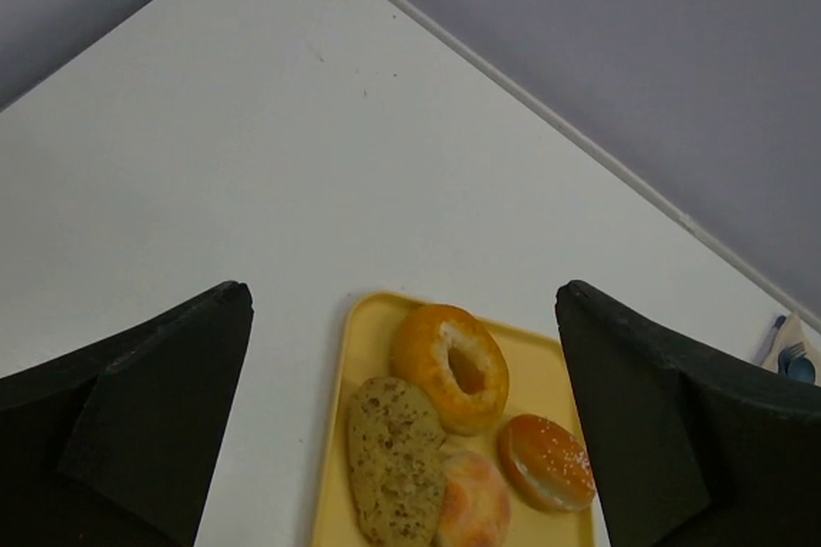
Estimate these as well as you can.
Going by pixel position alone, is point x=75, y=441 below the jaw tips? Yes.
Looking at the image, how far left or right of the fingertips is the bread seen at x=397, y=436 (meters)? Seen from the wrist camera, the bread seen at x=397, y=436 is offset from the fingertips by 0.012 m to the left.
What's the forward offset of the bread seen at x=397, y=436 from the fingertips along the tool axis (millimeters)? Along the gripper's pointing direction, the bread seen at x=397, y=436 lies ahead of the fingertips by 41 mm.
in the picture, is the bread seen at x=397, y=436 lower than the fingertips Yes.
